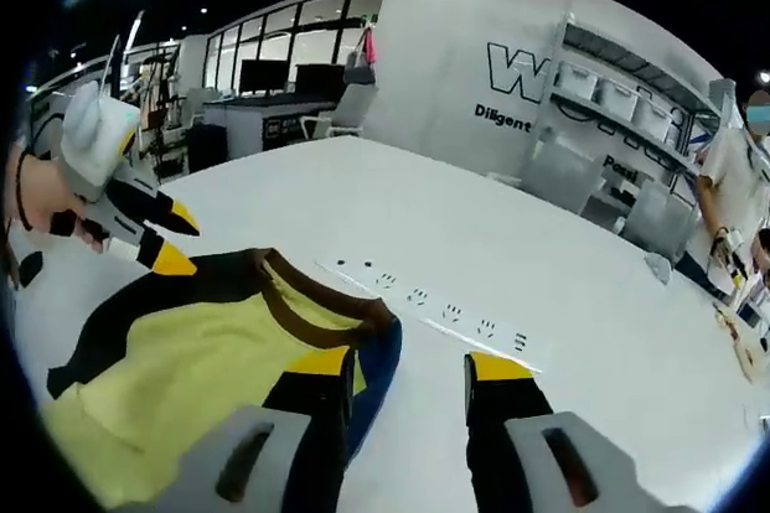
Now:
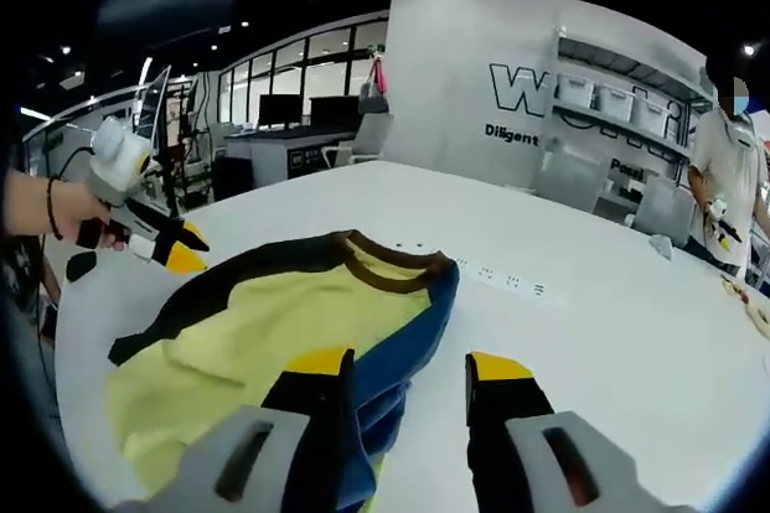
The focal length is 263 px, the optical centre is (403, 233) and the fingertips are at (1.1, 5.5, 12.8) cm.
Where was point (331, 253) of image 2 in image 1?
[246, 277]
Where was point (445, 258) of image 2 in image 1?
[384, 309]
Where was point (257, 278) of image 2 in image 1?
[160, 311]
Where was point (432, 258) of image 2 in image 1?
[367, 305]
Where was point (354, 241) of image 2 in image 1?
[272, 263]
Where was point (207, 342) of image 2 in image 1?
[104, 404]
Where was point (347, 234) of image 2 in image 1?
[265, 254]
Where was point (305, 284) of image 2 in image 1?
[211, 323]
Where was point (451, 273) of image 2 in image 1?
[391, 332]
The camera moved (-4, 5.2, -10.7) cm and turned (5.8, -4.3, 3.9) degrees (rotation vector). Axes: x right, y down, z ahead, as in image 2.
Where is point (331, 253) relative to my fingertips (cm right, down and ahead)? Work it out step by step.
Match in image 1: (246, 277)
Lens distortion: too large to triangulate
Depth ≈ 33.8 cm
Right of the camera ≈ -9.5 cm
Down from the camera ≈ 2.6 cm
Offset = (right, down, depth) - fingertips = (-9.5, 2.6, 33.8) - (1.1, 5.5, 12.8) = (-10.6, -2.9, 21.0) cm
Between the fingers? no
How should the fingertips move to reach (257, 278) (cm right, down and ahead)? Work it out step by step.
Match in image 1: (160, 311)
Lens distortion: too large to triangulate
Depth ≈ 27.0 cm
Right of the camera ≈ -17.1 cm
Down from the camera ≈ 5.2 cm
Offset = (right, down, depth) - fingertips = (-17.1, 5.2, 27.0) - (1.1, 5.5, 12.8) = (-18.2, -0.3, 14.2) cm
Between the fingers? no
